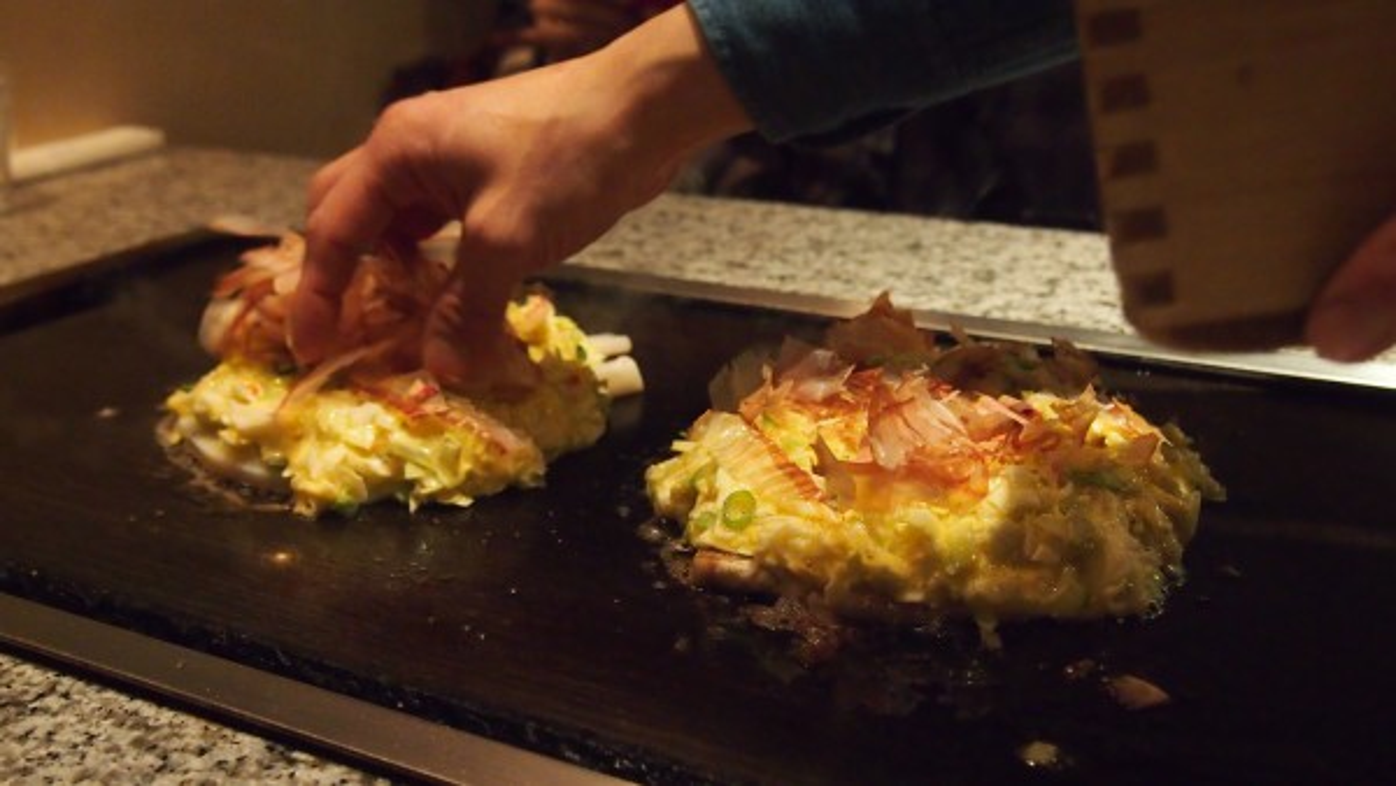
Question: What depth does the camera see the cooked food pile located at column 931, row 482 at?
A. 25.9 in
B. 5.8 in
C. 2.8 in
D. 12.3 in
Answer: A

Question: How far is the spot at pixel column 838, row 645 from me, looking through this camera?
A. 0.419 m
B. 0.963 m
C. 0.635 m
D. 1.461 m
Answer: C

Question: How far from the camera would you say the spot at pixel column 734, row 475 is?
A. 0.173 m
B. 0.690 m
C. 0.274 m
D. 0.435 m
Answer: B

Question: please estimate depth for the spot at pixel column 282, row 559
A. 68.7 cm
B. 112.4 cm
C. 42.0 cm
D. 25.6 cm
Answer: A

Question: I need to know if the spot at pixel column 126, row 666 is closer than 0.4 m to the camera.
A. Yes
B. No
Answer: B

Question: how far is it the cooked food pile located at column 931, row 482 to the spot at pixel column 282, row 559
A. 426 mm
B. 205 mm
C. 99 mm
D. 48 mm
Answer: B

